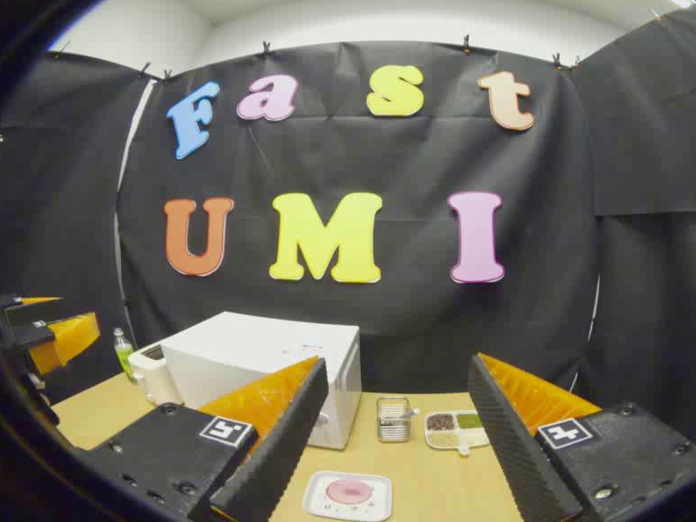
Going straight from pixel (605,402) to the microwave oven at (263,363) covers 104.2 cm.
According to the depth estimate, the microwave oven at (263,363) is 51.1 cm from the camera.
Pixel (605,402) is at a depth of 53.2 cm.
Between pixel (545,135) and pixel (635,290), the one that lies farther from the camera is pixel (545,135).
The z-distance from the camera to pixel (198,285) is 94.9 cm.
